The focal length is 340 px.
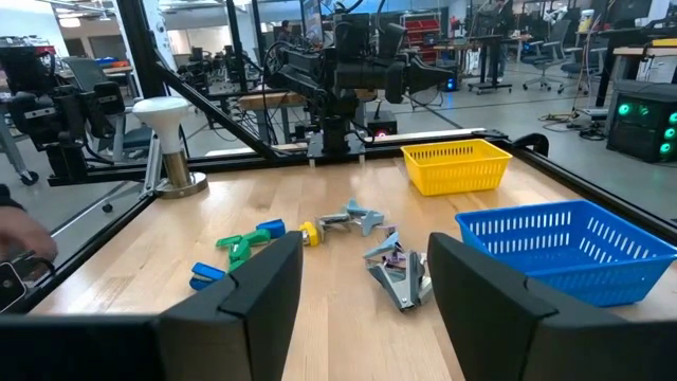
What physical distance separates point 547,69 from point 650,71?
124.5 cm

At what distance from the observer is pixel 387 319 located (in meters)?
0.319

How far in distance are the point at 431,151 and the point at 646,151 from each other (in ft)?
10.201

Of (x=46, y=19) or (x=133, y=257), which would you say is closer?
(x=133, y=257)

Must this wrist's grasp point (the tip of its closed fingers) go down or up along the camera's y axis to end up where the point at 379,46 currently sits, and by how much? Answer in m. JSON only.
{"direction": "up", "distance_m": 0.271}

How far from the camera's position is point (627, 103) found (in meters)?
2.890

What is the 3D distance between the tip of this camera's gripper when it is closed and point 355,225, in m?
0.379

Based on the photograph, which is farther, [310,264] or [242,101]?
[242,101]

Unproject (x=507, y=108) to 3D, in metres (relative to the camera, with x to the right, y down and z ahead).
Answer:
(1.870, -0.893, 3.776)

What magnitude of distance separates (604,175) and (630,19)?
1584mm

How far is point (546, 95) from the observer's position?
13.761 feet

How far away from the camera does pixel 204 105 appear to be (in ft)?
2.355

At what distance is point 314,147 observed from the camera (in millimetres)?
780

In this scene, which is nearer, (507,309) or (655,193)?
(507,309)

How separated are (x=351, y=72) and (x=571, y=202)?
40.4 centimetres

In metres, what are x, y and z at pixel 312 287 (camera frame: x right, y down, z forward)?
(-0.027, 0.105, 0.371)

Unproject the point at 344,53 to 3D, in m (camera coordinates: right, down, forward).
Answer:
(0.012, -0.244, 0.617)

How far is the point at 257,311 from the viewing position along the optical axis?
6.5cm

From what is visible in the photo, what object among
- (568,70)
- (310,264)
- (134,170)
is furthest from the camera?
(568,70)

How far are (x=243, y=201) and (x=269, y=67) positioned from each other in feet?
1.361

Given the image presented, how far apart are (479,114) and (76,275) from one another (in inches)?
148.43

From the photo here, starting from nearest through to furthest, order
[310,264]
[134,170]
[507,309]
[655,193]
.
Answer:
[507,309] → [310,264] → [134,170] → [655,193]

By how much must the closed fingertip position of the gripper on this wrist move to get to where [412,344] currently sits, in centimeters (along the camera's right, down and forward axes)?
(5.2, 11.2, 18.1)

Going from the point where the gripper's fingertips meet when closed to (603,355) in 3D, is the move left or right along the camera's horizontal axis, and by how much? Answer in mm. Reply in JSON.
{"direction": "right", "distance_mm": 24}

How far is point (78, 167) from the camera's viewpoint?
28.09 inches

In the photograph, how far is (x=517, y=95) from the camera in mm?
4262

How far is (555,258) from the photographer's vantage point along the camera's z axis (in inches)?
14.71
